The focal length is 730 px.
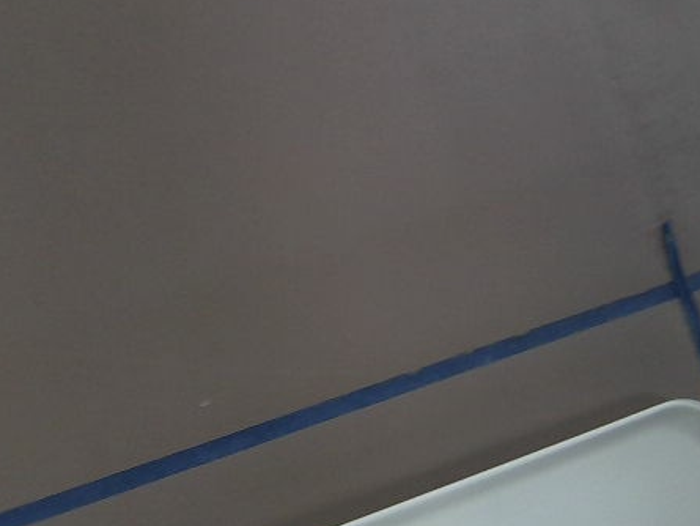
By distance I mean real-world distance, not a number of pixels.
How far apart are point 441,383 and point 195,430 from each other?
0.429 ft

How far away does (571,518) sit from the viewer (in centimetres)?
38.0

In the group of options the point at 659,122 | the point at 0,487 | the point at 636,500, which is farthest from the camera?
the point at 659,122

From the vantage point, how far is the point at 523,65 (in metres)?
0.423

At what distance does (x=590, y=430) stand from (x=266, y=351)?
0.591 ft

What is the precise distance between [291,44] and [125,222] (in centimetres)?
13.4

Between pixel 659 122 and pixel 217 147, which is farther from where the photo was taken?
pixel 659 122

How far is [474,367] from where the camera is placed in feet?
1.284

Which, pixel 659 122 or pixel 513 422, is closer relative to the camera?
pixel 513 422

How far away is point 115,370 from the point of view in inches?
14.75

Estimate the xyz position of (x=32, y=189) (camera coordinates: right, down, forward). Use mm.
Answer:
(-166, -38, 386)

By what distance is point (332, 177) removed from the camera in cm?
40.2

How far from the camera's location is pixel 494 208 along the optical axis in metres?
0.407

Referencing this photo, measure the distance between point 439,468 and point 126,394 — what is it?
167 mm

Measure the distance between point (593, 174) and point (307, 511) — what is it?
0.244 meters

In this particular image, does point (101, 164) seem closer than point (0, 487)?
No

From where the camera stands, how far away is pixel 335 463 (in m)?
0.376

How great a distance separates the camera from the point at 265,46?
0.411m

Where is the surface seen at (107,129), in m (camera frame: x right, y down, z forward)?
(-0.129, -0.071, 0.395)

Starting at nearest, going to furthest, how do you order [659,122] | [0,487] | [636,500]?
1. [0,487]
2. [636,500]
3. [659,122]

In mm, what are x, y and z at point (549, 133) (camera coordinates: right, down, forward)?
(114, -74, 418)

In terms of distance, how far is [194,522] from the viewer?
36.5cm

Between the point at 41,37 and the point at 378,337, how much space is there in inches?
9.54
